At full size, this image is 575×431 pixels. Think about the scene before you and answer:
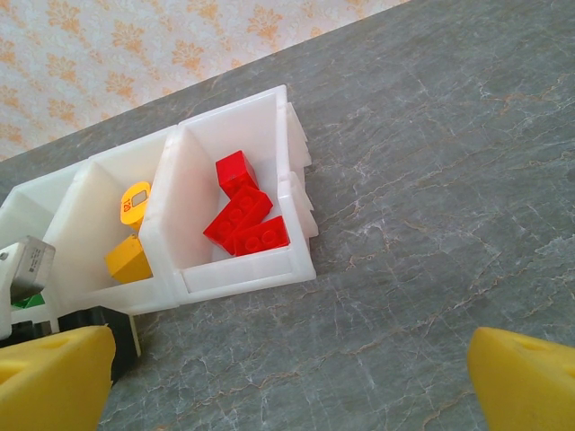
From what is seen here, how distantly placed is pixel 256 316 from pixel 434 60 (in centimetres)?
34.2

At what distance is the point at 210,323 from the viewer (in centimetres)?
30.1

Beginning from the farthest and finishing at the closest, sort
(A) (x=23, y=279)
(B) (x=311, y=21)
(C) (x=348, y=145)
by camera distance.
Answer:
1. (B) (x=311, y=21)
2. (C) (x=348, y=145)
3. (A) (x=23, y=279)

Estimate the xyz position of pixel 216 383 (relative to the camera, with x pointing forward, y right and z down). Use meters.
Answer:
(0.268, -0.058, 0.132)

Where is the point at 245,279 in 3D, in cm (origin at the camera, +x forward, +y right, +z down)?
(27.1, -3.5, 5.2)

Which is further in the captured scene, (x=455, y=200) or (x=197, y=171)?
(x=197, y=171)

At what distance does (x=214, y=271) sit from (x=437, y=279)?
0.548 feet

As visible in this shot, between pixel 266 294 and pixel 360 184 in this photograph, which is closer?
pixel 266 294

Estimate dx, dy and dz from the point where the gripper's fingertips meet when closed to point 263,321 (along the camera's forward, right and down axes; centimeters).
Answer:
(19.1, -2.3, 5.3)

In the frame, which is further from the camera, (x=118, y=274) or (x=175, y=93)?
(x=175, y=93)

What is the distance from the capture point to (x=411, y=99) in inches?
14.76

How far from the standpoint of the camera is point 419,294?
9.87 inches

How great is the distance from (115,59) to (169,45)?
0.101m

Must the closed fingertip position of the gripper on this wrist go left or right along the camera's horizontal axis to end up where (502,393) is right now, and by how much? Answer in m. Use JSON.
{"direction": "right", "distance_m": 0.048}

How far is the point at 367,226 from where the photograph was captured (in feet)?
0.986

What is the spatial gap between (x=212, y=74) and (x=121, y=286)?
42.8cm

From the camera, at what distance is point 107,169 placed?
39.2 centimetres

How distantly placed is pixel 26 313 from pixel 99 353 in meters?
0.330

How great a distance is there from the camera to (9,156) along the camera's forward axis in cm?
75.7

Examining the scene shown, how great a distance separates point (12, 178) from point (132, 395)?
1.917 ft

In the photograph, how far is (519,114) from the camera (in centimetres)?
31.0

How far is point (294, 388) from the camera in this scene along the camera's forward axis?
245 mm

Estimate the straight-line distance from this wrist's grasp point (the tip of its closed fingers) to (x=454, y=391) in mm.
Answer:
168

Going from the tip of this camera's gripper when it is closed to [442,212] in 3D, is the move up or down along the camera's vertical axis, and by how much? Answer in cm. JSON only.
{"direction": "up", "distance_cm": 3.5}

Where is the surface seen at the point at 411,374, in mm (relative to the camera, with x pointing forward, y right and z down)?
(222, 77, 104)

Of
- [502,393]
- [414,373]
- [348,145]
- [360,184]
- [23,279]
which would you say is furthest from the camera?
[348,145]

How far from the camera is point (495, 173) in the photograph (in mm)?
285
